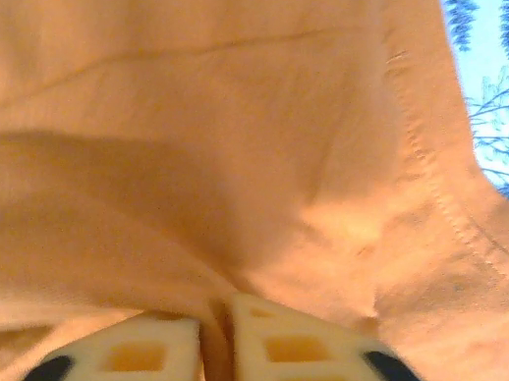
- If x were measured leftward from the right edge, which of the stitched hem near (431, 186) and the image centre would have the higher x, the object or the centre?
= the centre
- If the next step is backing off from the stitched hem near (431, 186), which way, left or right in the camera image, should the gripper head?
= left
